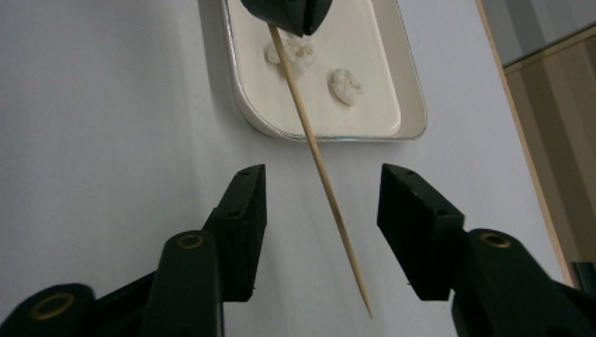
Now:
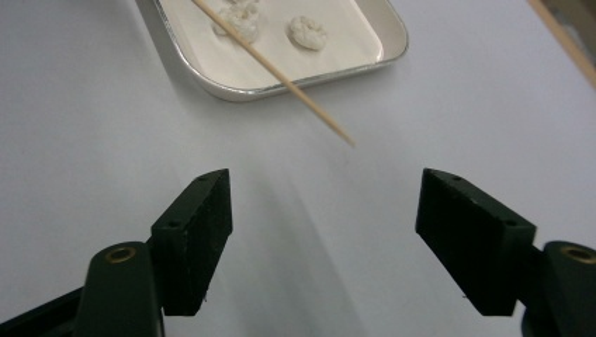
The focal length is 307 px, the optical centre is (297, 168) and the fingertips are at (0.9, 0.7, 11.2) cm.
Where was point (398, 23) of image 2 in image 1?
[421, 104]
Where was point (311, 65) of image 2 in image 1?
[340, 117]
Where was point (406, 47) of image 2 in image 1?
[423, 130]
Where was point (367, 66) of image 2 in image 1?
[387, 139]
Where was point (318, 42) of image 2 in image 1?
[353, 99]
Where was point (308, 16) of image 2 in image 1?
[351, 72]
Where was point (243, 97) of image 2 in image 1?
[275, 135]
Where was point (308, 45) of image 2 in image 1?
[344, 99]
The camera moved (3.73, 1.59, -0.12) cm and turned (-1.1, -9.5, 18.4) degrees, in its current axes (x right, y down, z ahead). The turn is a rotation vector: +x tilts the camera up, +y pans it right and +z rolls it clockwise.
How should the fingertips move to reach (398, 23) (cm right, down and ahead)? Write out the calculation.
In image 1: (421, 104)
Lens distortion: small
Corrected for the turn = (421, 104) rotated by (1.1, 9.5, -18.4) degrees = (454, 45)
Disparity in x = 454 - 398 = 56 px
Pixels from centre = 454 - 297 = 157 px
Depth = (focal length * move right - pixels from centre * move ahead) / disparity = (307 * 3.73 - 157 * (-0.12)) / 56 = (1145.11 - (-18.84)) / 56 = 1163.95 / 56 = 20.8 cm
Right of the camera: about 7.0 cm
Down from the camera: about -10.0 cm
From the fingertips = (right, down, depth) - fingertips = (7.0, -10.0, 20.8) - (0.9, 0.7, 11.2) = (6.1, -10.7, 9.6) cm
Is that point where the fingertips would close? no
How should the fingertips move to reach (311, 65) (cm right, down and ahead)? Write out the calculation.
In image 1: (340, 117)
Lens distortion: small
Corrected for the turn = (340, 117) rotated by (1.1, 9.5, -18.4) degrees = (373, 90)
Disparity in x = 373 - 311 = 62 px
Pixels from centre = 373 - 297 = 76 px
Depth = (focal length * move right - pixels from centre * move ahead) / disparity = (307 * 3.73 - 76 * (-0.12)) / 62 = (1145.11 - (-9.12)) / 62 = 1154.23 / 62 = 18.6 cm
Right of the camera = (x - centre x) * depth / focal length = (311 - 297) * 18.6 / 307 = 0.8 cm
Down from the camera = (y - centre y) * depth / focal length = (65 - 168) * 18.6 / 307 = -6.2 cm
From the fingertips = (right, down, depth) - fingertips = (0.8, -6.2, 18.6) - (0.9, 0.7, 11.2) = (-0.1, -6.9, 7.4) cm
Is that point where the fingertips would close? no
